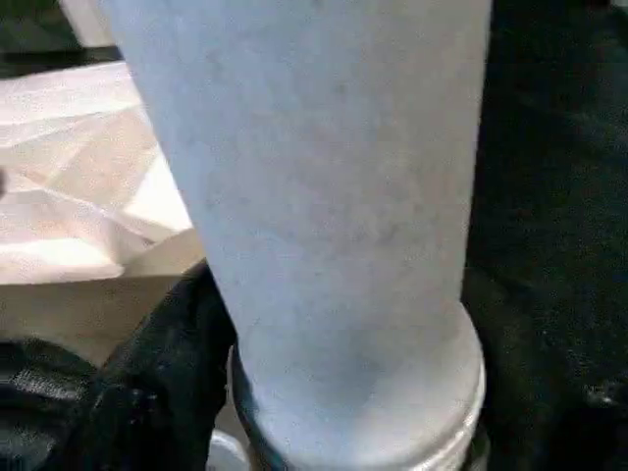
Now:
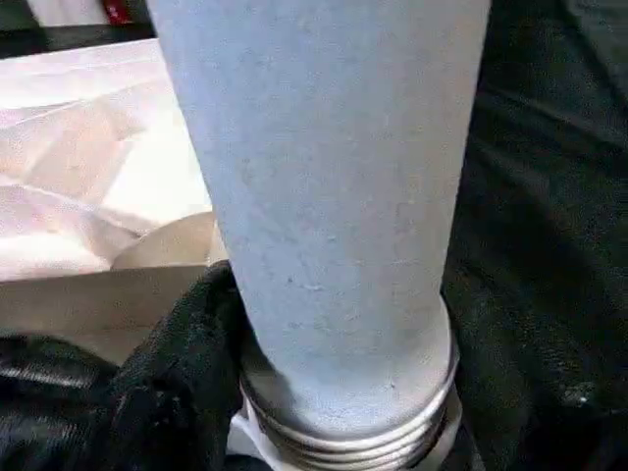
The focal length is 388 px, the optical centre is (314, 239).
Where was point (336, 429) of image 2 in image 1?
out of view
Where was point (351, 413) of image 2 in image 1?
out of view
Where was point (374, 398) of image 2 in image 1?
out of view
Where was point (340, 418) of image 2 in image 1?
out of view
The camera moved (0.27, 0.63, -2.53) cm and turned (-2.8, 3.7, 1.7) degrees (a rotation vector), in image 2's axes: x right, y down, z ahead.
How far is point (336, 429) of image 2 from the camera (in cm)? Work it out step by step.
Same point in image 1: out of view, so can't triangulate
Depth ≈ 8.0 cm
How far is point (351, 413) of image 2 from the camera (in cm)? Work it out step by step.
Same point in image 1: out of view, so can't triangulate
Depth ≈ 7.9 cm
